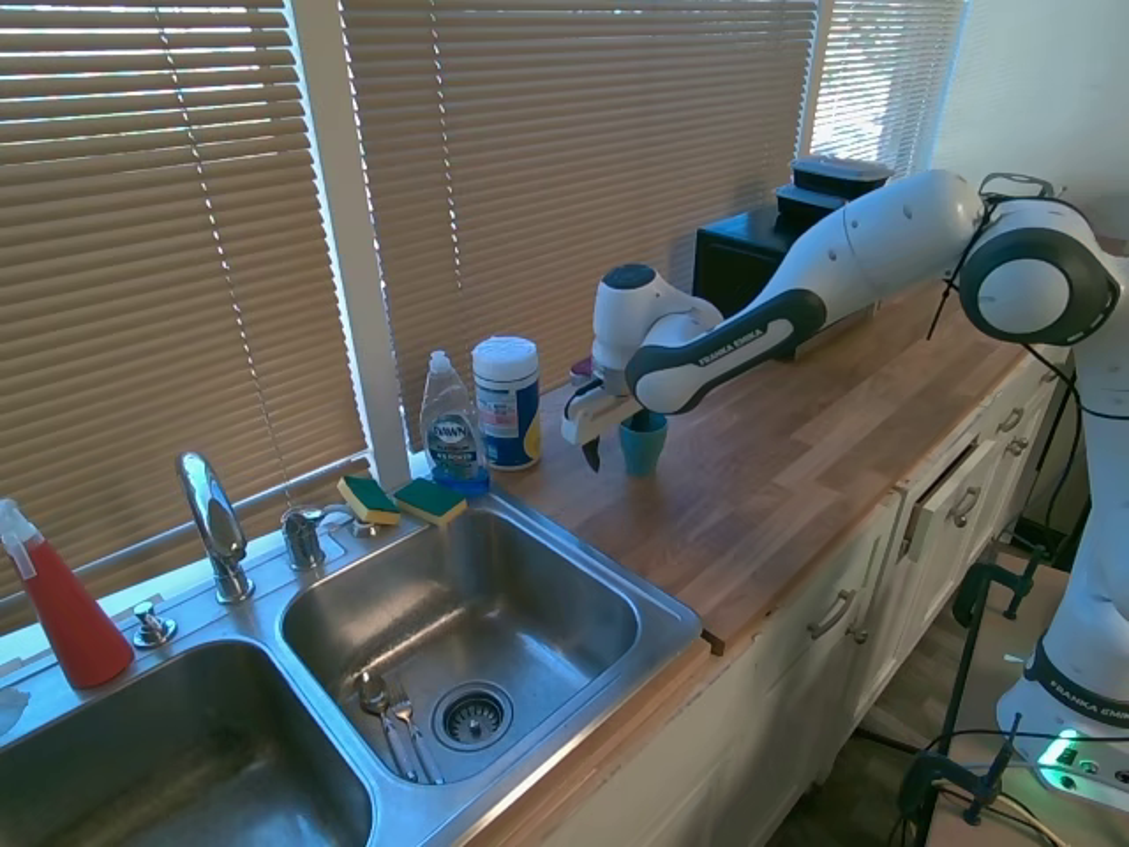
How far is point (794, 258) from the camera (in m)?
0.775
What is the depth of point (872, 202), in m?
0.726
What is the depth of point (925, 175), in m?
0.701
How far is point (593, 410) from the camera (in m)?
1.017
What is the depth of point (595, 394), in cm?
101.9
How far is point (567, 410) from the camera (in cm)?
100.3
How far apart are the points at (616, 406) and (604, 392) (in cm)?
4.1
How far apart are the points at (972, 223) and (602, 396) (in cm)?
50.0
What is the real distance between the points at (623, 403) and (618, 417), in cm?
2.5
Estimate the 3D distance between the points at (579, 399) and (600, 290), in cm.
16.2
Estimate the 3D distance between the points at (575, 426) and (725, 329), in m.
0.293
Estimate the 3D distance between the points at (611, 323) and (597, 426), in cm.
17.7
